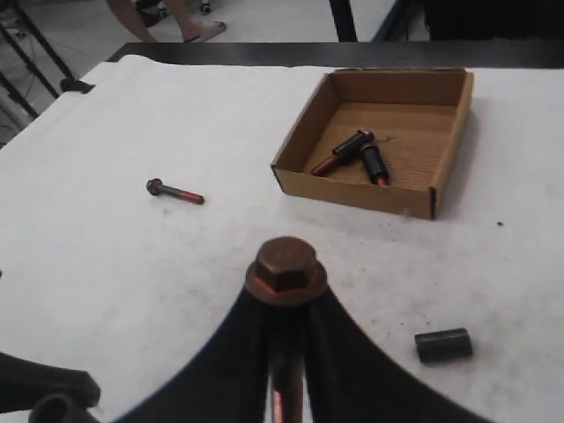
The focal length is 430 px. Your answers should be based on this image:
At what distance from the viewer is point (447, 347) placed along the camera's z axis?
28.4 cm

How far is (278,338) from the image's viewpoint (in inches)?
4.29

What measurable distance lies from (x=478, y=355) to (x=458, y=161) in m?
0.18

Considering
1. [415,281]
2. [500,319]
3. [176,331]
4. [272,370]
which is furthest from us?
[176,331]

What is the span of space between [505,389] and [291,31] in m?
2.24

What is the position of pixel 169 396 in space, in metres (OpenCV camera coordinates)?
(-0.017, 0.031, 0.067)

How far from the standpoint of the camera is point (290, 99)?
1.811ft

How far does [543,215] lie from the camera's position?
0.34m

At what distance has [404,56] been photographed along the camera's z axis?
542mm

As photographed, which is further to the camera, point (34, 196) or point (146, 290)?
point (34, 196)

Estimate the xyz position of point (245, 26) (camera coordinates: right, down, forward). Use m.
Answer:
(-0.213, -0.949, 2.483)

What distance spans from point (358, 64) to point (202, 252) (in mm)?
317

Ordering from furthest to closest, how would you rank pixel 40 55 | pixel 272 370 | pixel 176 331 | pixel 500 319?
pixel 40 55
pixel 176 331
pixel 500 319
pixel 272 370

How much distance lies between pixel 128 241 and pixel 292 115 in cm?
24.0

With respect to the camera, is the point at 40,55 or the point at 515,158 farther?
the point at 40,55

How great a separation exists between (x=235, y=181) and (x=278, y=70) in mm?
211

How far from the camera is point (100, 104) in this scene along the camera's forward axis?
2.282 ft

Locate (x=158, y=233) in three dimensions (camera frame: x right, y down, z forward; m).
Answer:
(-0.132, 0.043, 0.457)

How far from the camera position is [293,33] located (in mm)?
2265

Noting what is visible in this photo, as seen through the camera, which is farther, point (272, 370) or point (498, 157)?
point (498, 157)

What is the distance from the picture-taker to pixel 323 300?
10.1 centimetres

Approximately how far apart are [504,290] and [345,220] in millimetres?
139

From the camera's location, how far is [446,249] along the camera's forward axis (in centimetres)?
34.7
